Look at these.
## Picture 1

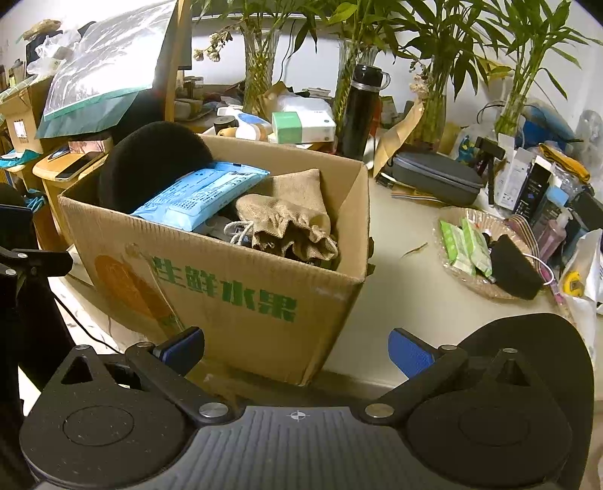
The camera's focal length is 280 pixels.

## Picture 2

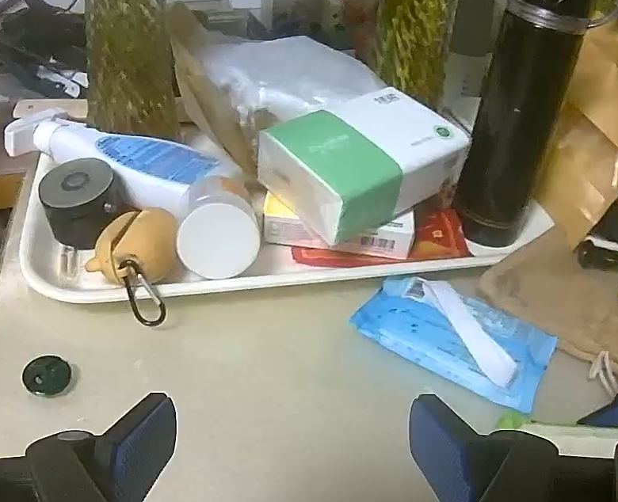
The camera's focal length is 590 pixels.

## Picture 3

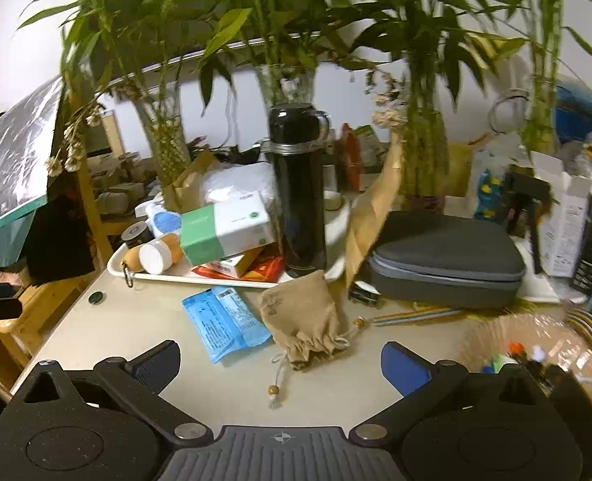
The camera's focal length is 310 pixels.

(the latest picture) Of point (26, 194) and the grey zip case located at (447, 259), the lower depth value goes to the grey zip case located at (447, 259).
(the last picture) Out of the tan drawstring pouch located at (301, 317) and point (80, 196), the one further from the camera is point (80, 196).
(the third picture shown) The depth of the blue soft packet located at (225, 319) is 38.3 cm.
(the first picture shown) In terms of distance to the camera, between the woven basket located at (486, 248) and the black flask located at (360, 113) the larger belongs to the black flask.
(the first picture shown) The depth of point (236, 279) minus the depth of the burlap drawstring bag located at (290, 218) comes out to -3.2 cm.
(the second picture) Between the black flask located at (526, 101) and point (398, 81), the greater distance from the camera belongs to point (398, 81).
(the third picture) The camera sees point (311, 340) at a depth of 34.3 cm.
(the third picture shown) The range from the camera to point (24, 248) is 50.0 cm.
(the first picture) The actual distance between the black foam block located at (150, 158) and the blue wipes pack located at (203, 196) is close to 7.9 cm.
